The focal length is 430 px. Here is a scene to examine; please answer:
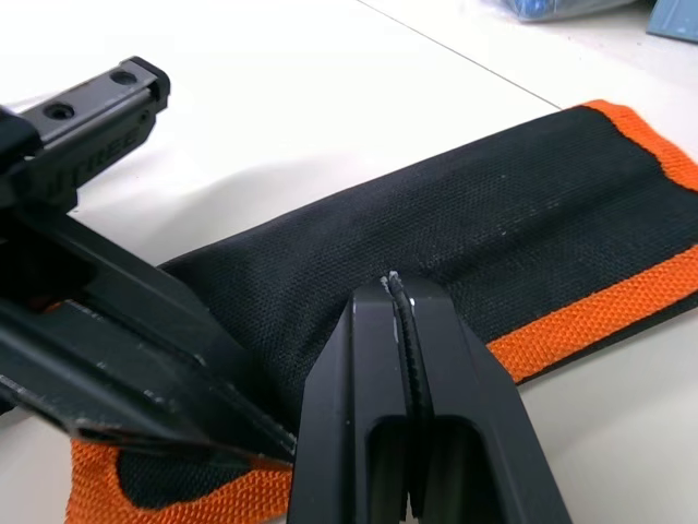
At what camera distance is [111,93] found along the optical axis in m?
0.11

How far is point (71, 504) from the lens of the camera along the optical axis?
0.282ft

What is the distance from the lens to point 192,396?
0.253 ft

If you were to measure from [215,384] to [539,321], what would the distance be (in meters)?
0.07

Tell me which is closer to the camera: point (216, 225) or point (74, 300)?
point (74, 300)

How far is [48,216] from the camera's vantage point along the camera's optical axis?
9.2 cm

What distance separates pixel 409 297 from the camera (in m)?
0.08

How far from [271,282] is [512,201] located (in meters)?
0.07

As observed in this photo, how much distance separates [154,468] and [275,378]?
3.0cm

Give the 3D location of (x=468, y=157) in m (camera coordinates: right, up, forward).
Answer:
(0.038, 0.032, 0.135)

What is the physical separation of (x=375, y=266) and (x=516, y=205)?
0.148 ft

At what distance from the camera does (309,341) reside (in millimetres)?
99

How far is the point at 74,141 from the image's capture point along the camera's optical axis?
9.8 cm

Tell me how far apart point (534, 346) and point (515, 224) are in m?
0.04

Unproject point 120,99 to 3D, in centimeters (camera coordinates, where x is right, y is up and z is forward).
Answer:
(-5.8, 4.0, 10.8)

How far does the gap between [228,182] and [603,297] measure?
0.12 meters

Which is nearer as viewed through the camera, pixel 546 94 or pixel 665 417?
pixel 665 417

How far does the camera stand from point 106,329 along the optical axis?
78 mm

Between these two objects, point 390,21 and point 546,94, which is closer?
point 546,94

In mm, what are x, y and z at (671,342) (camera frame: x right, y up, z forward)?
(77, -20, 101)

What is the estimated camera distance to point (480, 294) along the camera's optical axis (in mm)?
107

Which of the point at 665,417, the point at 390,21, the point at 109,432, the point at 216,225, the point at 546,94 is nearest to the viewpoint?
the point at 109,432

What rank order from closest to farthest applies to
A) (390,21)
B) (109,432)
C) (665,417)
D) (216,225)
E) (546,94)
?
1. (109,432)
2. (665,417)
3. (216,225)
4. (546,94)
5. (390,21)
